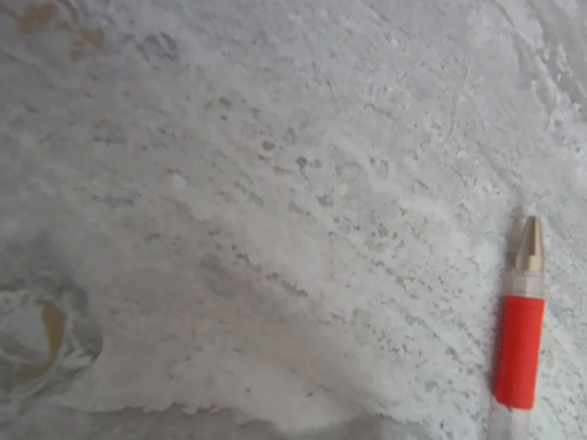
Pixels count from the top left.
distance from camera to the surface at <2, 206> (cm) ... 8.7
point-to-point distance the surface at <425, 427>–the surface at <270, 220> (cm) ... 6.7
the surface at <109, 390> camera range (cm) ... 8.6
